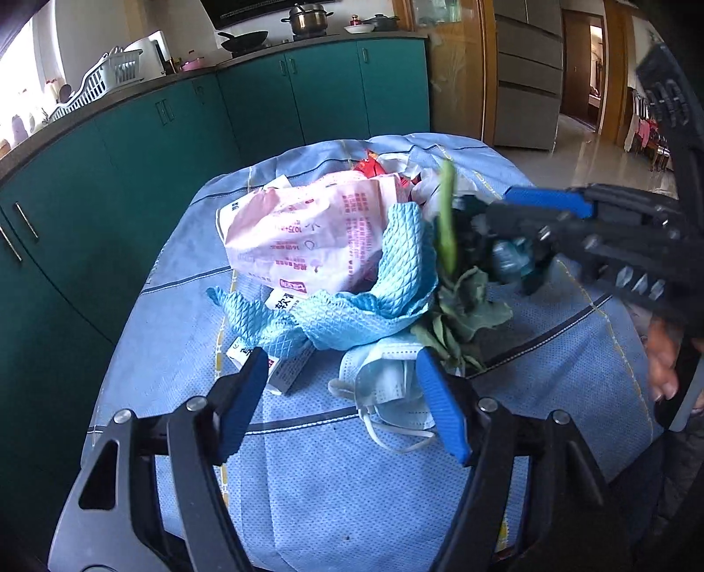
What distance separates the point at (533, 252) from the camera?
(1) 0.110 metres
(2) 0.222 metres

(1)

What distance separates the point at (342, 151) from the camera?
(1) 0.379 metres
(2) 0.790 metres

(1)

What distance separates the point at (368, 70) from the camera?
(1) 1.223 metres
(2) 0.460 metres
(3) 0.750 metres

(1)

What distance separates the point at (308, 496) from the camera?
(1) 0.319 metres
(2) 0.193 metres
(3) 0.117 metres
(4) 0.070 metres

(3)

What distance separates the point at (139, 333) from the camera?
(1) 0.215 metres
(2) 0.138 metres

(1)

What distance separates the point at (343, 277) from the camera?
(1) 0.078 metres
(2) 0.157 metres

(2)

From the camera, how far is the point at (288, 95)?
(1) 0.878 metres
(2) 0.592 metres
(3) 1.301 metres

(3)

